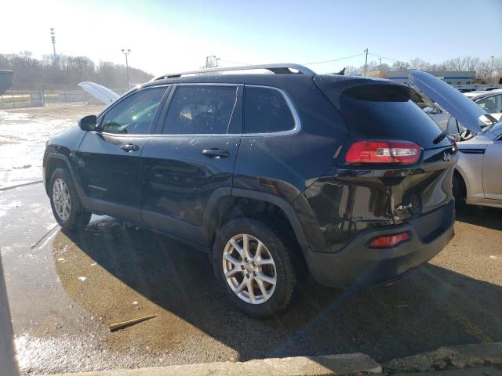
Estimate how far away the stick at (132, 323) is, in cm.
306.9
